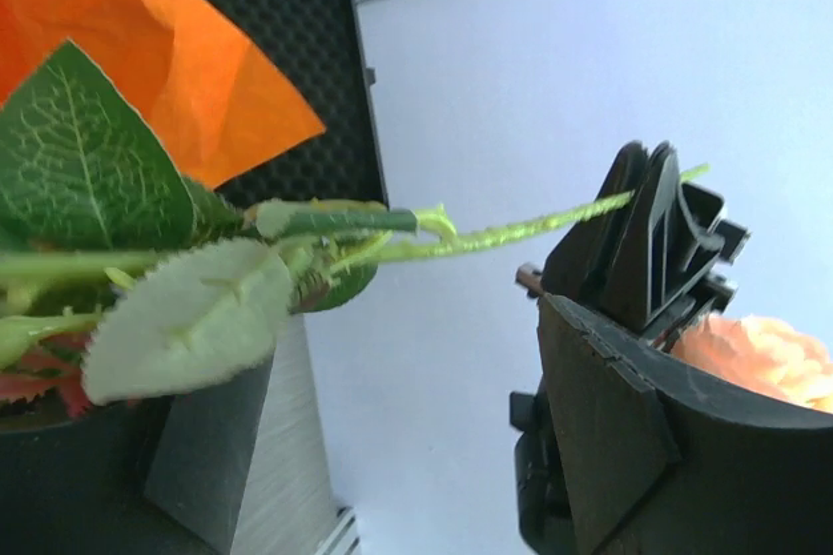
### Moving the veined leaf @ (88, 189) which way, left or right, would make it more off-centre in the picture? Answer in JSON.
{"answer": "left"}

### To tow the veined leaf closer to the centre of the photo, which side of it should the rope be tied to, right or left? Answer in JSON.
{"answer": "right"}

